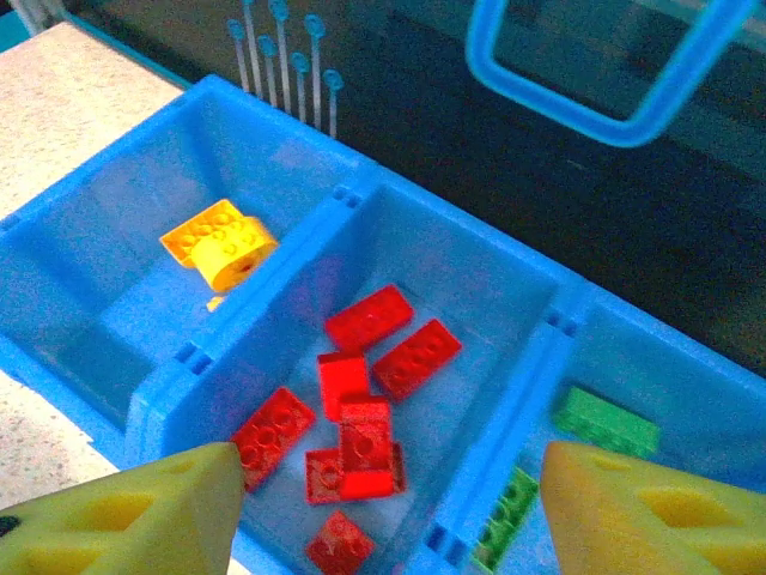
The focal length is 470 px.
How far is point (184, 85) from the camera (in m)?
0.51
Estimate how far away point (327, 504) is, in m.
0.31
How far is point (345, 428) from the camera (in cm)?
29.4
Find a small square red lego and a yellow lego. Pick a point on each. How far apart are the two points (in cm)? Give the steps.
Small square red lego: pixel (402, 370), depth ≈ 34.0 cm
Yellow lego: pixel (222, 242), depth ≈ 36.1 cm
Difference in the image plane ≈ 16.8 cm
Depth difference = 36.1 − 34.0 = 2.1 cm
Distance = √(difference in the image plane² + depth difference²) = √(16.8² + 2.1²) = 16.9 cm
